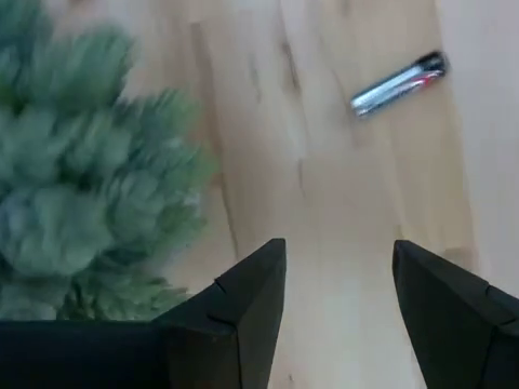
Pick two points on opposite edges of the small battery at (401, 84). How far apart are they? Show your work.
True span ≈ 5.6 cm
Endpoints: (355, 111), (446, 59)
Span in the image = √((446 - 355)² + (111 - 59)²) = 105 px
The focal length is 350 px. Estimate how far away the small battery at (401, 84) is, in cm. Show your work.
Distance from the camera = focal length · true span / span in the image = 350 · 5.6 / 105 = 18.7 cm
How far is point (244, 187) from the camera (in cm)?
20.0
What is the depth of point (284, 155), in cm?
19.7
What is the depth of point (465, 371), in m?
0.066
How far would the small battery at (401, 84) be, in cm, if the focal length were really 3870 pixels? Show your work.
Distance from the camera = focal length · true span / span in the image = 3870 · 5.6 / 105 = 206.4 cm
